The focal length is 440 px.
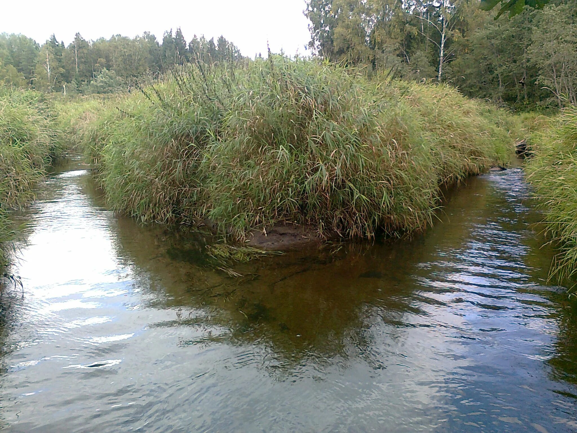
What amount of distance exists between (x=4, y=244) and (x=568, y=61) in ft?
78.9

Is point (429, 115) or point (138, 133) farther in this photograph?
point (429, 115)

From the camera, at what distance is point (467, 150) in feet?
37.0

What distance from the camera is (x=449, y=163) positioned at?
9.78m

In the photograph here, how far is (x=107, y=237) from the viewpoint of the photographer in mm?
6559

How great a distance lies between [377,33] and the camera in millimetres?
32188

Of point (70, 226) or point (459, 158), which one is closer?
point (70, 226)

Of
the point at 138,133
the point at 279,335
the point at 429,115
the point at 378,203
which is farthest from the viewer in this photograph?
the point at 429,115

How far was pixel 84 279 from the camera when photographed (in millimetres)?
4980

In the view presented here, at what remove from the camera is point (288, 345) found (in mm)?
3609

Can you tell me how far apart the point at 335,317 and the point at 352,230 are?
7.43 feet

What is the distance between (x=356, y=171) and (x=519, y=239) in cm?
252

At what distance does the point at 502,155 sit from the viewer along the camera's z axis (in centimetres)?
1298

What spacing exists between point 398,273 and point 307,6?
37240mm

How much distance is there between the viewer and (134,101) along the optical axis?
9172 mm

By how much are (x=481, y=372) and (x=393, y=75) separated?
9.35 meters

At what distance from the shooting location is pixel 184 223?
7094mm

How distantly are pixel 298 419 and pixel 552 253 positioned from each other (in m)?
4.41

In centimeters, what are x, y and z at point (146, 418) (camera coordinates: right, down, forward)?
(-89, 127, 278)

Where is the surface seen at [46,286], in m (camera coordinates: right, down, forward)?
(-2.59, 0.75, 4.73)

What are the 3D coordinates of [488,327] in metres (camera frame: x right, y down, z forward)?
(1.73, 0.96, 3.82)

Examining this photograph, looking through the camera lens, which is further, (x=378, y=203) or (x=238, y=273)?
(x=378, y=203)

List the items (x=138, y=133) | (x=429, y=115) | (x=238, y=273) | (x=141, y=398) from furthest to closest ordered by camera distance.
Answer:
(x=429, y=115) > (x=138, y=133) > (x=238, y=273) > (x=141, y=398)
